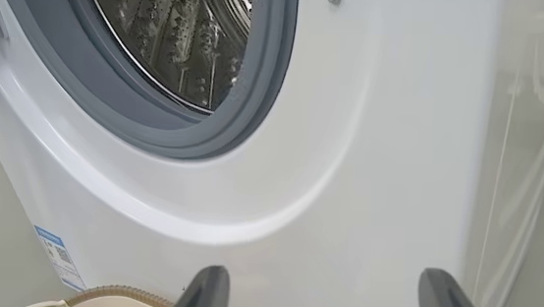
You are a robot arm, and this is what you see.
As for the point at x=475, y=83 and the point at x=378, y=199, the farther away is the point at x=378, y=199.
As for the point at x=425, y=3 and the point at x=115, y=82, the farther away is the point at x=115, y=82.
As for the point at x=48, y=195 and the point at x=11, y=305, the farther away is the point at x=11, y=305.
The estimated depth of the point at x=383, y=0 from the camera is 26.6 cm.
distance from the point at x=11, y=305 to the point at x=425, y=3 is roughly 76.2 cm
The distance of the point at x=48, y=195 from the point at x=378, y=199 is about 45.8 cm.
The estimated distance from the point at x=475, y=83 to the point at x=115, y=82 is 38.7 cm.
